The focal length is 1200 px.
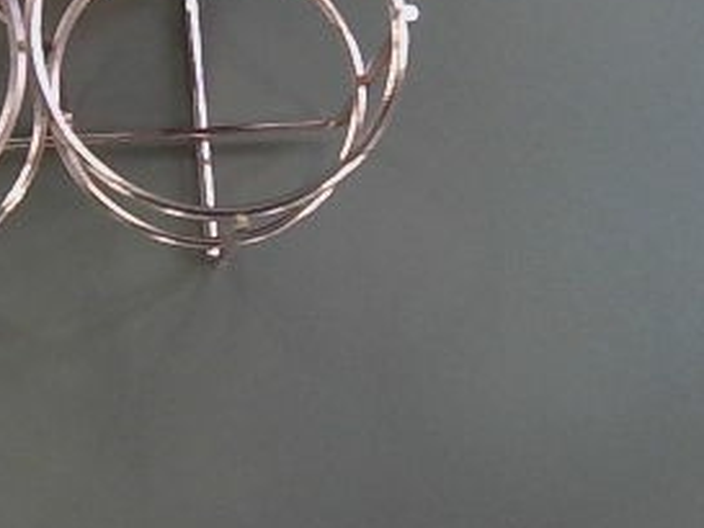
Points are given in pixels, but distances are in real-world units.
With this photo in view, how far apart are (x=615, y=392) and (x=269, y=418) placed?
11.3 centimetres

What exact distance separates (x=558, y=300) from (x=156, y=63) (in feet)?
0.498

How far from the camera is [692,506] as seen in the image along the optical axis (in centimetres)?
39.8

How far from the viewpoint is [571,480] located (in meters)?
0.392

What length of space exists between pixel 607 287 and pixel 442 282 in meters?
0.055

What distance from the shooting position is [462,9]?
1.317 ft

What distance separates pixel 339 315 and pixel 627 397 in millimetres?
98

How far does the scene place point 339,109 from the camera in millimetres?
391

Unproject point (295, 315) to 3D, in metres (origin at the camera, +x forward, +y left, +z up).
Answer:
(0.382, 0.018, -0.016)

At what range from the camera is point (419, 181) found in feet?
1.290

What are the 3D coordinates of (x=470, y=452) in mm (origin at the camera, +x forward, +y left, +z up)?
(387, -37, -60)

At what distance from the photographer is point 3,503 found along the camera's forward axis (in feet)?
1.183

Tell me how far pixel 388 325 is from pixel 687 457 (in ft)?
0.350

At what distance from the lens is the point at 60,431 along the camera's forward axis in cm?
36.5

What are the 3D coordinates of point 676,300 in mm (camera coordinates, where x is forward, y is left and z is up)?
(404, -107, -12)

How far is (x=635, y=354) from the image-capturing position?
15.74 inches

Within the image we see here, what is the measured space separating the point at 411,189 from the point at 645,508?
12.7 cm

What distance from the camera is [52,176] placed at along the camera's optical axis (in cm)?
37.3
